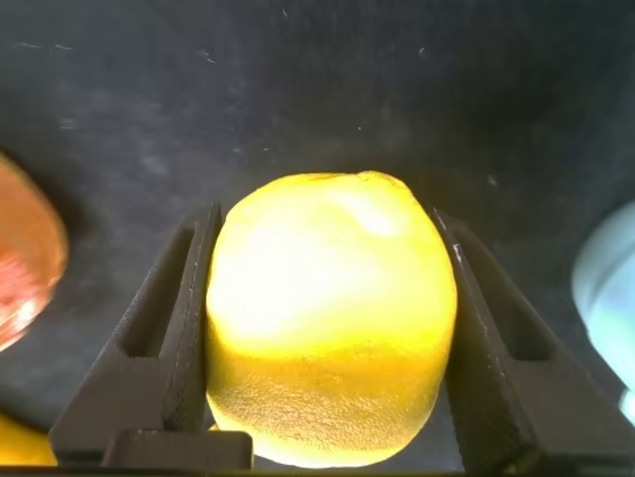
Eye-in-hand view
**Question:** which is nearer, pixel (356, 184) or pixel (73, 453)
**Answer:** pixel (73, 453)

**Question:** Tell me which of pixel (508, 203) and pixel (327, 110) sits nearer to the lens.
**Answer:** pixel (327, 110)

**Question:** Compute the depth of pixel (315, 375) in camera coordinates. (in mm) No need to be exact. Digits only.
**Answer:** 95

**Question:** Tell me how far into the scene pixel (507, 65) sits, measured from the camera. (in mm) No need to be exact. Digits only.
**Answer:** 130

